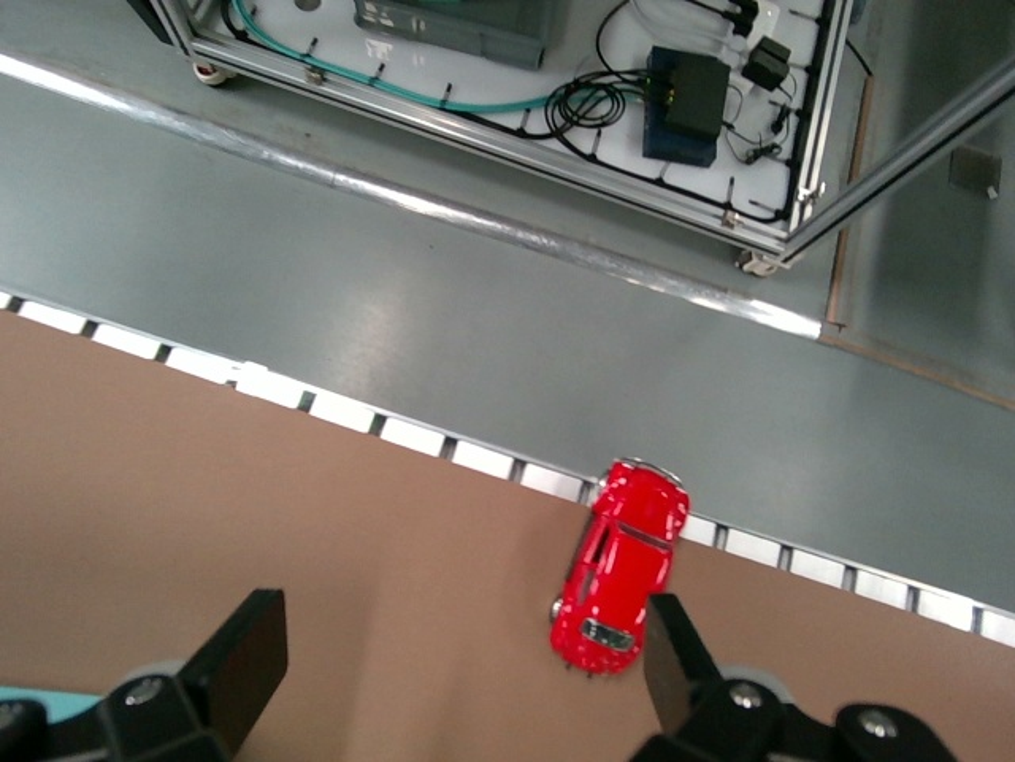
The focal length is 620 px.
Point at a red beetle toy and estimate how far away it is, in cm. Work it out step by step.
Location: (622, 562)
Opposite edges: (581, 668), (656, 469)
Span in pixels = √((656 − 581)² + (668 − 469)²) = 213 px
Physical span ≈ 10.7 cm
Distance from the camera = focal length × physical span / span in pixels = 620 × 10.7 / 213 = 31.1 cm
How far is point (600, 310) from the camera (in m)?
1.17
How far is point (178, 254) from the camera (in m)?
1.09
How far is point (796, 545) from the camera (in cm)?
34.9
